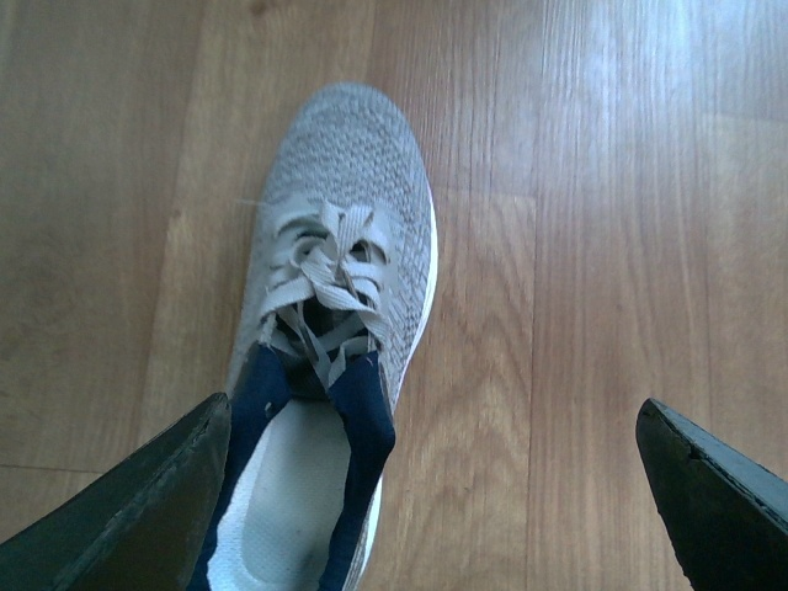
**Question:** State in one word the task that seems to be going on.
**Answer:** Grasping

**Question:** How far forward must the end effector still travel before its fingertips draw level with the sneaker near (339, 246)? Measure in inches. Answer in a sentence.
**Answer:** Projected onto the approach axis, the distance from the fingertips to the sneaker near (339, 246) comes to 3.5 inches.

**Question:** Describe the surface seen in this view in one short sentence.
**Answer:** It is a brown floor with a wood-grain plank pattern.

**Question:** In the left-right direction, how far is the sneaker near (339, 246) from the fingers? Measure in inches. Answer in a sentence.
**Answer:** The off-center distance of the sneaker near (339, 246) from the gripper centerline is 1.1 inches to the left.

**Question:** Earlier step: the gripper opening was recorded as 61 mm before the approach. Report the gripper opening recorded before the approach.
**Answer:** 61 mm

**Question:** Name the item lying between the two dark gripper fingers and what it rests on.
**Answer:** a shoe on the floor

